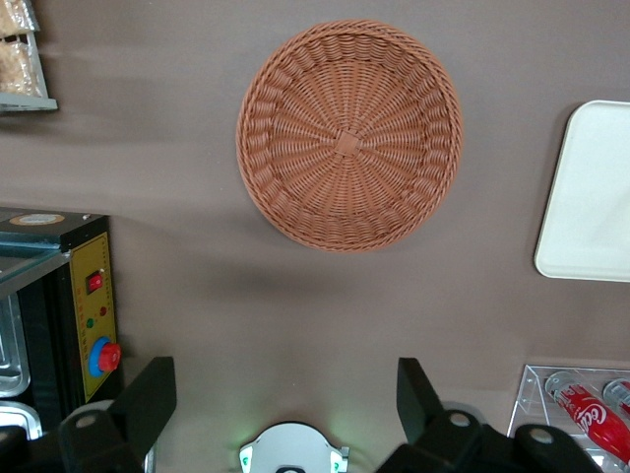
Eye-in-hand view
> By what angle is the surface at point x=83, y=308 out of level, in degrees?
89
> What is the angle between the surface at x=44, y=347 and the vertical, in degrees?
80
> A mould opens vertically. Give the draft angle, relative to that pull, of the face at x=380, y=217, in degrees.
47
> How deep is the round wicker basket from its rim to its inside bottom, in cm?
4.8
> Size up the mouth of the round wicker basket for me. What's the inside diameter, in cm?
27.5
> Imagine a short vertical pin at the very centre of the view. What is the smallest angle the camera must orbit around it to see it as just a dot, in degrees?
16
